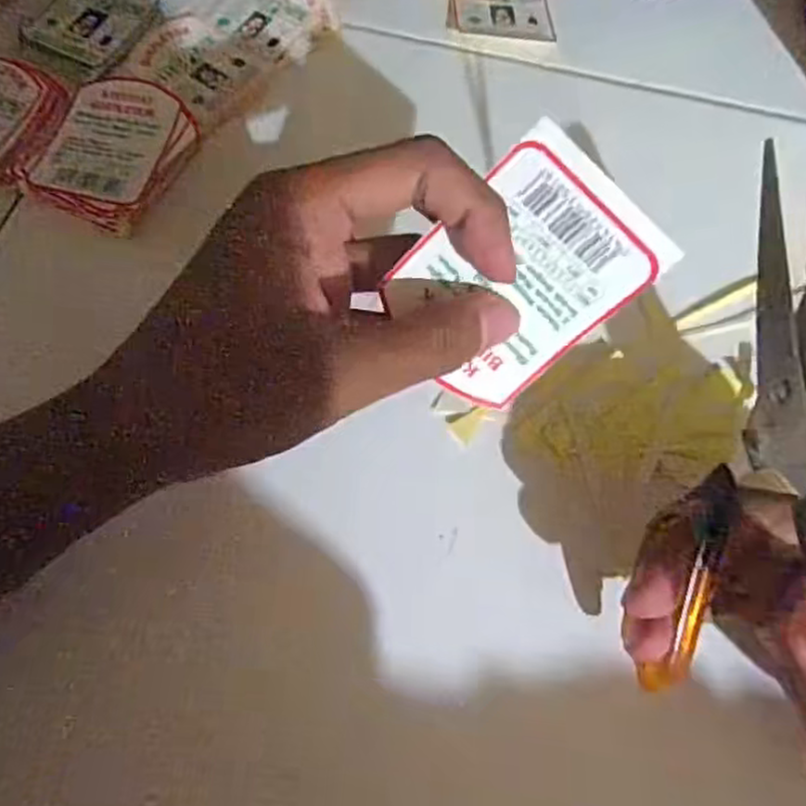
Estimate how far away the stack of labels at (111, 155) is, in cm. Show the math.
Endpoints: (160, 86), (72, 214)
Physical span ≈ 7.1 cm
Apparent span = √((160 − 72)² + (214 − 86)²) = 155 px
Focal length ≈ 710 px
Distance = focal length × physical span / apparent span = 710 × 7.1 / 155 = 32.5 cm
